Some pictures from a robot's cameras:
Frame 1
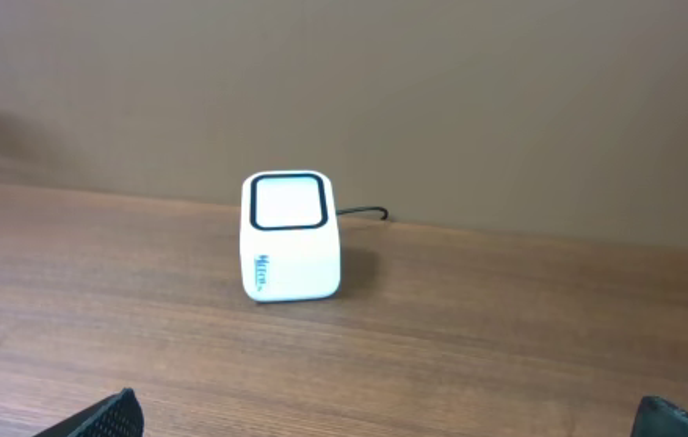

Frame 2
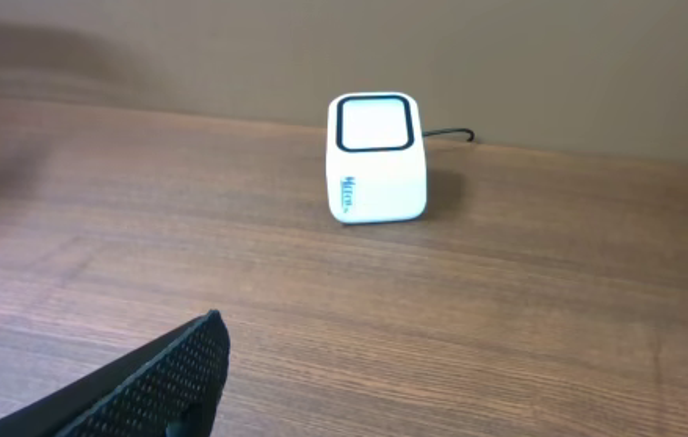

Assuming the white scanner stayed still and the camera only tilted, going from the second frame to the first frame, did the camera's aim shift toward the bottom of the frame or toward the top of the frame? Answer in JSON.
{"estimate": "toward the top of the frame"}

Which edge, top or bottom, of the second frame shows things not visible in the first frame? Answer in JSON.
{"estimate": "bottom"}

